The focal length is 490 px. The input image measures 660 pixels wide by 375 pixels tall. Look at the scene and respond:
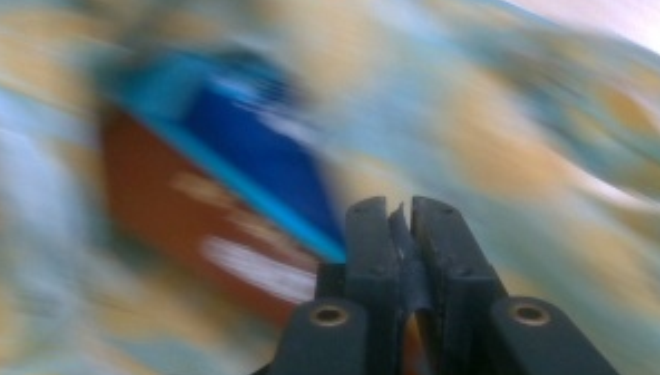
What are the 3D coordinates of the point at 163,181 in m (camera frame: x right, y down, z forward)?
(-0.076, -0.002, 0.226)

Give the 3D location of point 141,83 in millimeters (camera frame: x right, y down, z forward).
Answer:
(-94, -52, 247)

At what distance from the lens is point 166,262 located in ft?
0.722

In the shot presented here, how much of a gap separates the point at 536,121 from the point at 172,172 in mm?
177

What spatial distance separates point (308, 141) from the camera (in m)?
0.233

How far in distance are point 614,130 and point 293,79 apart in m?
0.163

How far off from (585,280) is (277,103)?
16.4 cm

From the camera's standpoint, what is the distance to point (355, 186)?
222mm

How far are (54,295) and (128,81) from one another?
4.22 inches

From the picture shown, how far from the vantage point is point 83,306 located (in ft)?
0.709

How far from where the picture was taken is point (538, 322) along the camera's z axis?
0.219 ft

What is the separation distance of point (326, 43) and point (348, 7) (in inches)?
0.99

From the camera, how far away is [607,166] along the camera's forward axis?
9.02 inches

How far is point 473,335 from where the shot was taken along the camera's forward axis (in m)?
0.076

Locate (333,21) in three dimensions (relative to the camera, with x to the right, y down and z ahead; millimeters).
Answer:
(2, -89, 264)

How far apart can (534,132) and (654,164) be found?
0.196 feet

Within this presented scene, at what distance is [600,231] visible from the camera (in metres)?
0.214

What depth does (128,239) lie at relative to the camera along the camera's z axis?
0.739 ft
